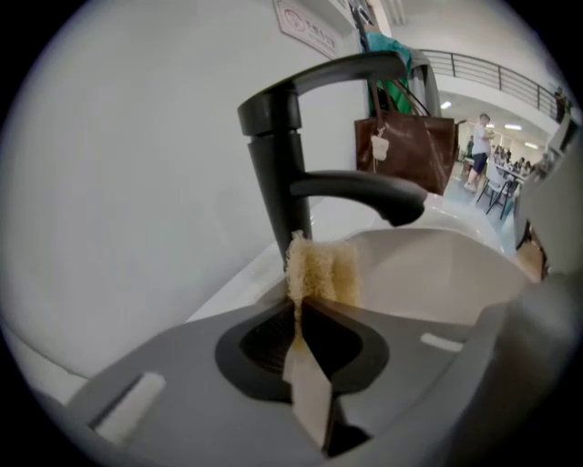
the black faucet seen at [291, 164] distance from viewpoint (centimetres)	8.9
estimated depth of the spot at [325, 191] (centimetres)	8.5
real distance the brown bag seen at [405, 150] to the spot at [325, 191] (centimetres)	48.6
